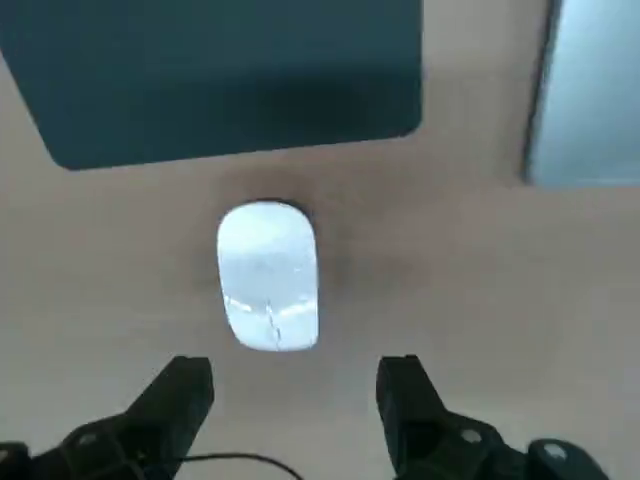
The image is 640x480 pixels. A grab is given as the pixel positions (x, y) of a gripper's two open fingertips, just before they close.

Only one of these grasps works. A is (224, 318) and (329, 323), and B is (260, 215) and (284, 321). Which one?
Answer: A

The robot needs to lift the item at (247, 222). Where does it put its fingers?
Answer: [[211, 271], [336, 274]]

